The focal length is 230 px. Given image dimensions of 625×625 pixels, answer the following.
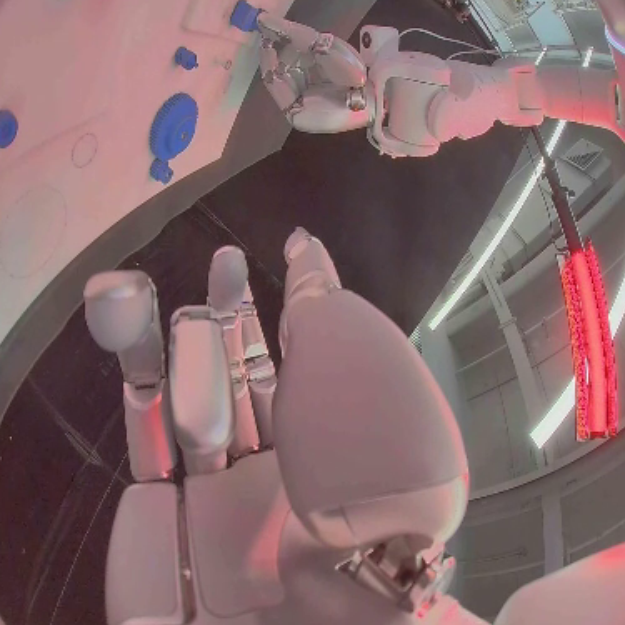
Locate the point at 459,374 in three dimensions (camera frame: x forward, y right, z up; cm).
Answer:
(252.8, 189.7, -63.1)

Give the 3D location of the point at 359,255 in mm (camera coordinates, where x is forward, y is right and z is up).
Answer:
(1040, 221, 214)

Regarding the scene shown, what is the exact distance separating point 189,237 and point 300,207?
1.577ft

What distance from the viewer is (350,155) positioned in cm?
79.2

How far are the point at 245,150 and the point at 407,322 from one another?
3.706 feet

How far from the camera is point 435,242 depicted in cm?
95.8

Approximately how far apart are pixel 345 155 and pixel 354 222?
23.8cm

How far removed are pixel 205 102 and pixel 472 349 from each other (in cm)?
320.8

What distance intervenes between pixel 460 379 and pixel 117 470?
10.753ft

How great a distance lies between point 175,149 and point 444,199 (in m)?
0.997

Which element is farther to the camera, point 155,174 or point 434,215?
point 434,215

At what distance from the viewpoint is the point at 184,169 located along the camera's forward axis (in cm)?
25.6

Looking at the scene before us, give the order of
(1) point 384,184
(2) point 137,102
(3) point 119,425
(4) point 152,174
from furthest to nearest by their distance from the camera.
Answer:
(1) point 384,184
(3) point 119,425
(4) point 152,174
(2) point 137,102

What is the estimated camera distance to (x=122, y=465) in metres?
0.450

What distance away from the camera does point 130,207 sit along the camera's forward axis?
19.1 centimetres

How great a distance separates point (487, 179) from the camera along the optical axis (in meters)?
0.742

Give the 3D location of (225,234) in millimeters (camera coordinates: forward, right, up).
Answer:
(934, -384, 281)

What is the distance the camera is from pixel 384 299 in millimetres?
1174

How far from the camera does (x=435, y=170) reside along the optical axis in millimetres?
776

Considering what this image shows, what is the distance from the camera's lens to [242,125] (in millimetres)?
336

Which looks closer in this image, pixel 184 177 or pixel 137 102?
pixel 137 102

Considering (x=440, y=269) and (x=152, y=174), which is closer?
(x=152, y=174)

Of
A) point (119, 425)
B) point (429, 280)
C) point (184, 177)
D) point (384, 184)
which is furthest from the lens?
point (429, 280)
